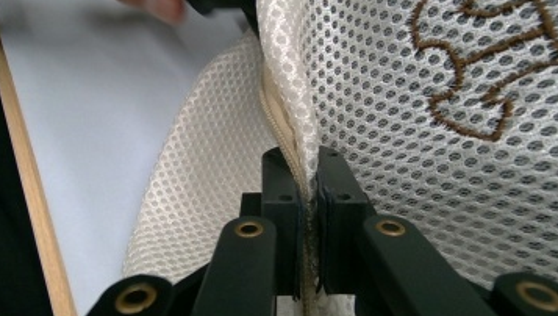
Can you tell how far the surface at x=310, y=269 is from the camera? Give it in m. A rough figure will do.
0.09
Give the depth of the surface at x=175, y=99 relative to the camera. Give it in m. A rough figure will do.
0.20
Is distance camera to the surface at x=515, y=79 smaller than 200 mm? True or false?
True
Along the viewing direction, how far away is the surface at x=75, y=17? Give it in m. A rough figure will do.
0.23
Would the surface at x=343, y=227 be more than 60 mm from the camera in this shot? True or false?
True
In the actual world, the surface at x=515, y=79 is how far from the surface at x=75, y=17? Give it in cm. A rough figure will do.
26
